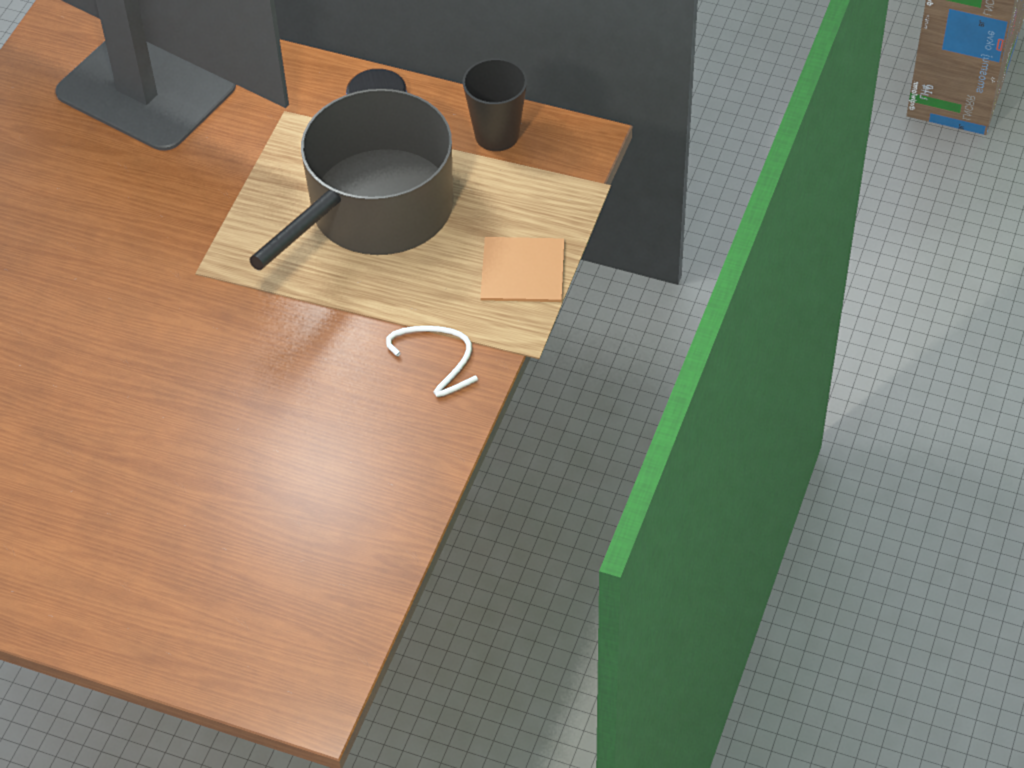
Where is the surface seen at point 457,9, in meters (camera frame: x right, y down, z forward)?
(-0.084, -0.579, 3.387)

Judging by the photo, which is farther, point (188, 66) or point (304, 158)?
point (188, 66)

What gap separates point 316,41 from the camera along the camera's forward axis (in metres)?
3.559

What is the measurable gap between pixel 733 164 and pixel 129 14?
4.239 ft

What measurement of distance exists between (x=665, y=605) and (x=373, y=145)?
1.013m

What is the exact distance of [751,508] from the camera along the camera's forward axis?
9.118ft

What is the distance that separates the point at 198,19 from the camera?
291.7 centimetres

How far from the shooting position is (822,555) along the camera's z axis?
11.057 feet

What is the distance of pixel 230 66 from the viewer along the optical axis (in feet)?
9.684

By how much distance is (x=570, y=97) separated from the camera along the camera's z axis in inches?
135.78

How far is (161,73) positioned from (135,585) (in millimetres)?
861

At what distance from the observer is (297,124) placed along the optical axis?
3.077 m

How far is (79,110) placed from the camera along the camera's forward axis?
122.17 inches

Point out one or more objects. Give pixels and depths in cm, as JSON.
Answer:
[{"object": "tile", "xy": [522, 269], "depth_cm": 289.6}]

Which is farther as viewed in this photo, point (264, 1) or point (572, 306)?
point (572, 306)

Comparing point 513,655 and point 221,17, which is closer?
point 221,17

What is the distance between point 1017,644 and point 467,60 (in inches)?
48.74

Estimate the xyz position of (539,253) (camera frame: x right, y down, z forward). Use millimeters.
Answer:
(37, -174, 2913)
